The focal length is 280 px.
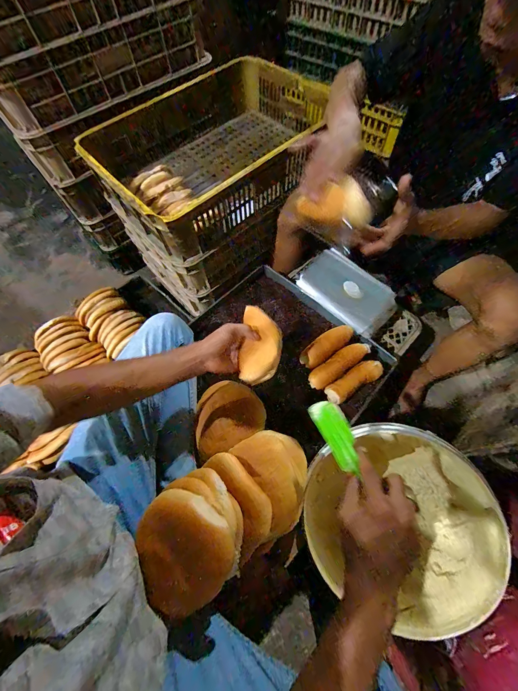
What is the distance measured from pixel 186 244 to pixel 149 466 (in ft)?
1.57

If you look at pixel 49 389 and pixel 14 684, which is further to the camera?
pixel 49 389

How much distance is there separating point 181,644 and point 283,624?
0.523ft

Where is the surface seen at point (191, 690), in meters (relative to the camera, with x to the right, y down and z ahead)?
(-0.080, 0.408, 0.335)

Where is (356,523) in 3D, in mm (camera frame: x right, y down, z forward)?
(115, 209, 333)

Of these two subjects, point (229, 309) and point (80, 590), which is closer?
point (80, 590)

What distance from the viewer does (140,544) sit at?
1.195ft

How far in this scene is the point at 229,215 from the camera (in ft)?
2.30

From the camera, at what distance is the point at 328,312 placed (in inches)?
29.33

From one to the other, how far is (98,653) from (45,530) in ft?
0.39

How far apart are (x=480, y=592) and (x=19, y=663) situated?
1.864 ft

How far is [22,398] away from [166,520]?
9.07 inches

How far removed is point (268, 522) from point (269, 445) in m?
0.11

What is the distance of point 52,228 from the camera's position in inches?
53.40

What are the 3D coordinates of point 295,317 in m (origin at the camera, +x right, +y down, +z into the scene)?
(0.099, -0.078, 0.778)

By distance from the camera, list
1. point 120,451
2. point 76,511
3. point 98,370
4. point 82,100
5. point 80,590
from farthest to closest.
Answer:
point 82,100, point 120,451, point 98,370, point 76,511, point 80,590

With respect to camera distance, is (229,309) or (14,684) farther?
(229,309)

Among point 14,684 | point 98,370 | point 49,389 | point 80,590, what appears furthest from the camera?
point 98,370

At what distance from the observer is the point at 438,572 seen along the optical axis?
0.46 m

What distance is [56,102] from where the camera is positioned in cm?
70.8

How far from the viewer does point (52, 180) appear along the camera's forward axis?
0.82 m

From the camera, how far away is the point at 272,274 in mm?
786

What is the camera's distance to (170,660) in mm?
352
